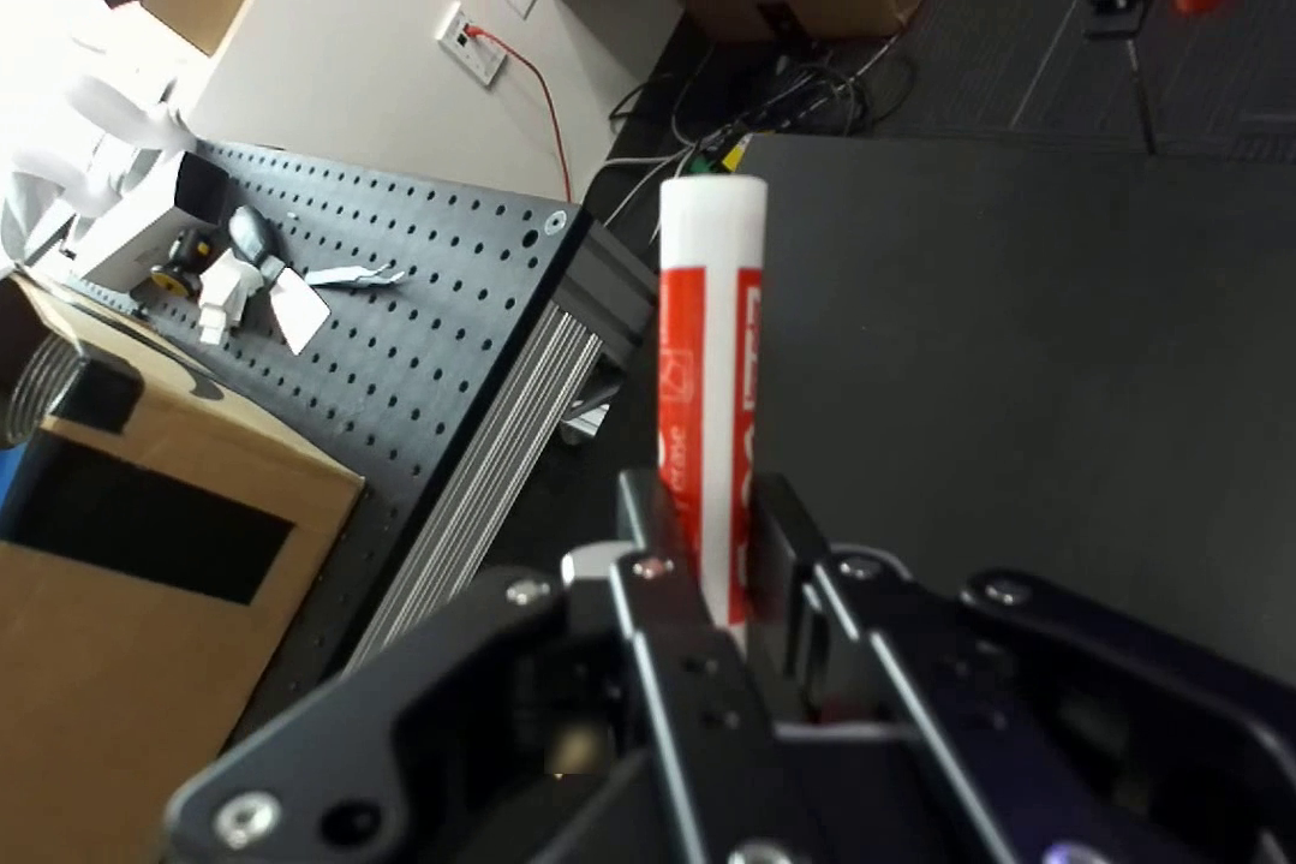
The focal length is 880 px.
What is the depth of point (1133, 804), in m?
0.103
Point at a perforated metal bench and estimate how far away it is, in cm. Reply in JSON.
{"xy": [439, 337], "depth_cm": 47.6}
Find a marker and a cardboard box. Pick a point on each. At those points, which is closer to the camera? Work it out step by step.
Marker: pixel (709, 337), depth ≈ 14.8 cm
Cardboard box: pixel (89, 673), depth ≈ 40.5 cm
Comparison: 14.8 < 40.5
Closer: marker
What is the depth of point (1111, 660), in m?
0.105
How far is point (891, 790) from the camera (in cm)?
8.8
